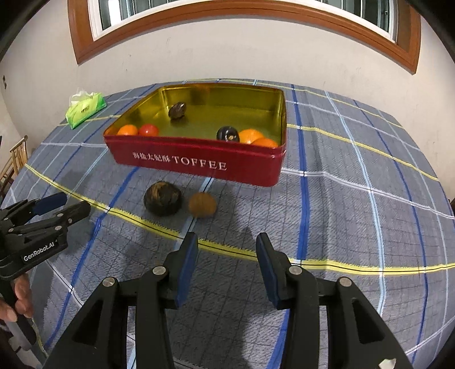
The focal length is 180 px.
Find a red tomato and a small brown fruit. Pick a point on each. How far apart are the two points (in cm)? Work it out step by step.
Red tomato: pixel (147, 130), depth ≈ 22.2 cm
Small brown fruit: pixel (202, 204), depth ≈ 15.0 cm
Offset in the image plane ≈ 13.7 cm
Depth offset = 22.2 - 15.0 = 7.2 cm
Straight-line distance = sqrt(offset in the image plane^2 + depth offset^2) = sqrt(13.7^2 + 7.2^2) = 15.5 cm
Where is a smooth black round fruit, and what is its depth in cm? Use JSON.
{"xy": [228, 133], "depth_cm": 17.0}
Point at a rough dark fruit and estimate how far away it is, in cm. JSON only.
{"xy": [161, 197], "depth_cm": 15.2}
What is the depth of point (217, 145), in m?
0.156
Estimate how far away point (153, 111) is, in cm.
29.0
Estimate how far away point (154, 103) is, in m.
0.282
